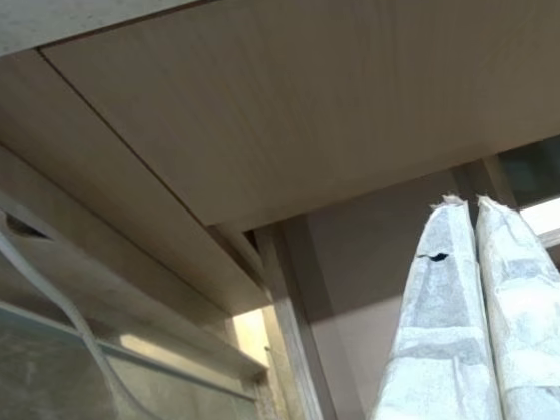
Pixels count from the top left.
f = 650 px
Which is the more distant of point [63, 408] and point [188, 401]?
point [188, 401]
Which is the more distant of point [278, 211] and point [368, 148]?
point [278, 211]
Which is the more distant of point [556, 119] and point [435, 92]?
point [556, 119]
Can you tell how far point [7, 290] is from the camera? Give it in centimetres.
44.8 cm
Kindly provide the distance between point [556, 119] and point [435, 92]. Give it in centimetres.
17.8 cm
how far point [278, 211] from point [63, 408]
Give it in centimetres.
27.2 cm
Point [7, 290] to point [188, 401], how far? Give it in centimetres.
31.6 cm
